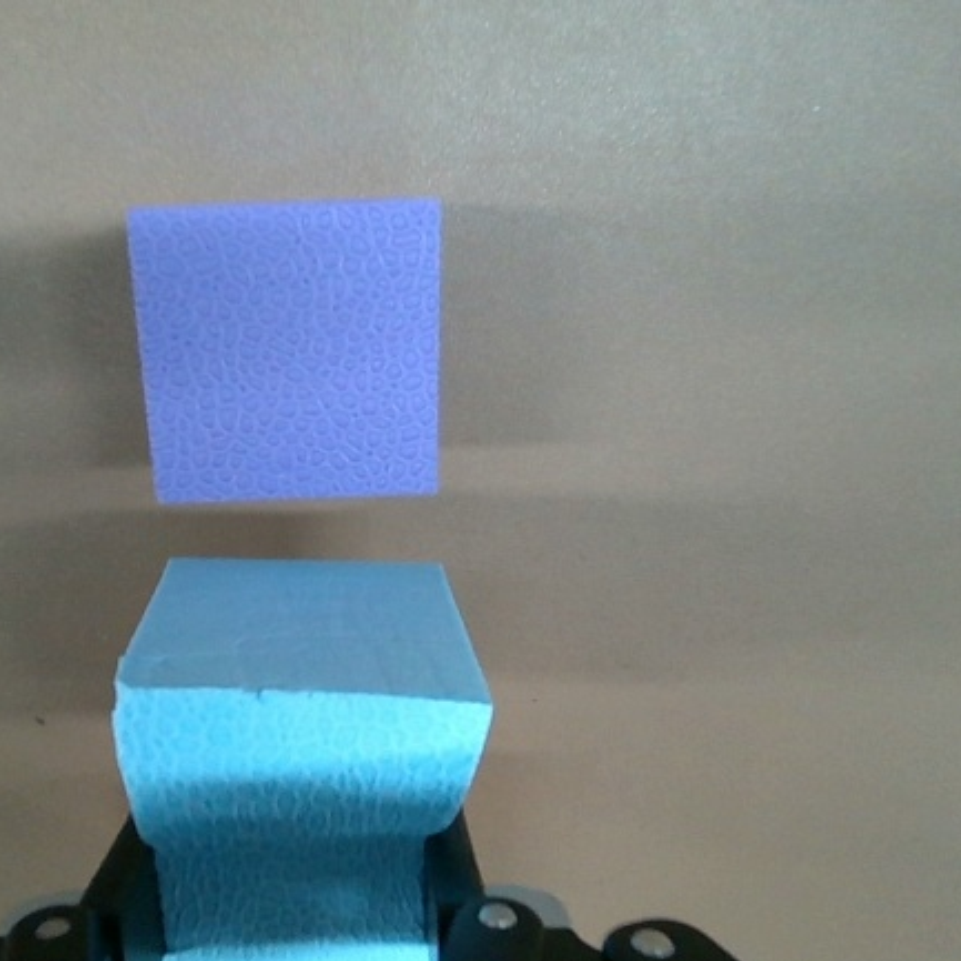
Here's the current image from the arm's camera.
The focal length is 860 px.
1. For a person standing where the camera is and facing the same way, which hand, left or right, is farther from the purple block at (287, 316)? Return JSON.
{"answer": "right"}
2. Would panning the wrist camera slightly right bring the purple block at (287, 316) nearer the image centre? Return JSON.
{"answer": "no"}
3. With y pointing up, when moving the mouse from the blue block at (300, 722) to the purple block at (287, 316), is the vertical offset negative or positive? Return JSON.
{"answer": "positive"}
